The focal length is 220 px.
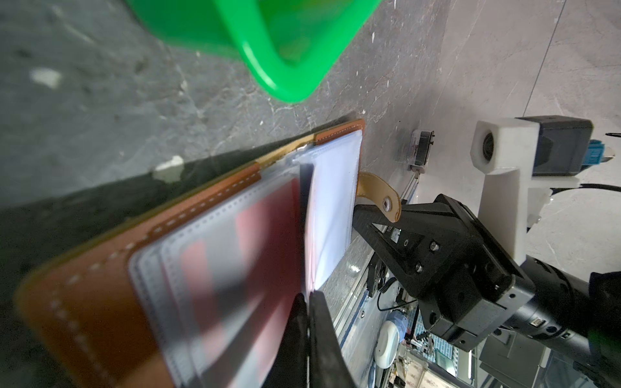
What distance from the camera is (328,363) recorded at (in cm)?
6.2

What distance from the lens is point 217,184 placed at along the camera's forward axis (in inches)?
2.61

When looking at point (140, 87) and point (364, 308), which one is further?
point (364, 308)

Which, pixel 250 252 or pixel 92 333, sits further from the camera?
pixel 250 252

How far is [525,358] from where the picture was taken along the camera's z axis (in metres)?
0.552

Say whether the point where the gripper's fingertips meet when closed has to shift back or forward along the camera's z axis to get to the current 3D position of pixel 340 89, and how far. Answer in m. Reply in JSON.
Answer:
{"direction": "forward", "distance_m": 0.036}

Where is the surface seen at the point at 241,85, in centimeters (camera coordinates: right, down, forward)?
(-2.3, -3.1, 7.3)

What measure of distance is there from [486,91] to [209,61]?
0.615 m

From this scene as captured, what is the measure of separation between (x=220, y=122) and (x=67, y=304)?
52mm

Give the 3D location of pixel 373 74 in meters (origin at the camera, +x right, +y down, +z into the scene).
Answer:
(0.050, -0.079, 0.170)

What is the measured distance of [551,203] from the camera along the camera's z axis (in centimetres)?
48.7

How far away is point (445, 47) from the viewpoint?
1.610ft

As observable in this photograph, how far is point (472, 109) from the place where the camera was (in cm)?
50.8

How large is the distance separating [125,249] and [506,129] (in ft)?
0.597

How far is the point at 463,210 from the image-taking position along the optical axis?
0.187 metres

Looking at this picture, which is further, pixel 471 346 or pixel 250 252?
pixel 471 346

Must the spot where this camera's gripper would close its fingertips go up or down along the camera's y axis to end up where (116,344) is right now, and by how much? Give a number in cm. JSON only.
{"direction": "up", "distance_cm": 1.6}

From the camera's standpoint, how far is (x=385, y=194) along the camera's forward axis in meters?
0.161

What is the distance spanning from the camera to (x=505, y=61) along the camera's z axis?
1.475 ft

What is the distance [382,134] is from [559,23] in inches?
18.62

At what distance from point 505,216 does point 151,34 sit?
0.655 feet

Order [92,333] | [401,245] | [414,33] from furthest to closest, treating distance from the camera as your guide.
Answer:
[414,33], [401,245], [92,333]

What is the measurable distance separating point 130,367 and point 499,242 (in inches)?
8.09

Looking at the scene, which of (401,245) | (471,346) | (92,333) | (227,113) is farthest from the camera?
(401,245)

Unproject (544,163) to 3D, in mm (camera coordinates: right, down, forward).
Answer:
(138, -11, 127)

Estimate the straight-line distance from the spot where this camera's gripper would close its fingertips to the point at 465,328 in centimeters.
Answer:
11.8

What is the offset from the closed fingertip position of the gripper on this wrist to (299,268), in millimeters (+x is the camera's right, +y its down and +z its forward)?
(-5, -6, 28)
